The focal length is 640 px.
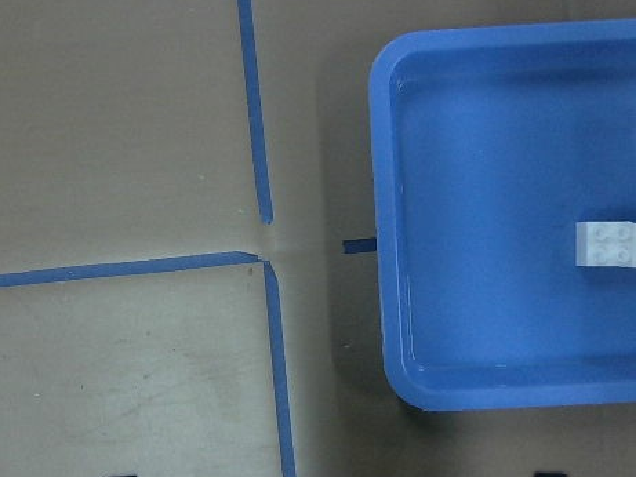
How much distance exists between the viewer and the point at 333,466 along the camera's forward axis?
482 millimetres

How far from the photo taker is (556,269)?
0.483 meters

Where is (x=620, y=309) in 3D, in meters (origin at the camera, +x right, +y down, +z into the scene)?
(0.224, 0.053, 0.485)

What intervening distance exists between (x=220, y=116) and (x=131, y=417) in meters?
0.238

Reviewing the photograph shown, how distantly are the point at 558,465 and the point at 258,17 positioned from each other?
0.404m

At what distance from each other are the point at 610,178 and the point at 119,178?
0.366m

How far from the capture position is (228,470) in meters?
0.480

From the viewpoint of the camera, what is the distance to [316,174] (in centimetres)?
48.1

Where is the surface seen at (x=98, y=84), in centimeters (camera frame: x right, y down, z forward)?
(-16.5, -11.6, 47.7)

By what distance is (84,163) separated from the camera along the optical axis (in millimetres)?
477

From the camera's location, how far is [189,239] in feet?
1.572

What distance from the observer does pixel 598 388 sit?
0.456 metres

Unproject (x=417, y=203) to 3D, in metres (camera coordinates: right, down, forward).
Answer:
(0.074, -0.026, 0.480)

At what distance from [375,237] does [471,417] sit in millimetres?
153

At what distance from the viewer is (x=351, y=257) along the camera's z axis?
481mm

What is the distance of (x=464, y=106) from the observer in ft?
1.577

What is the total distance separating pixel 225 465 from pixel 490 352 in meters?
0.217

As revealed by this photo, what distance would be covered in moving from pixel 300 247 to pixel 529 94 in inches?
8.00
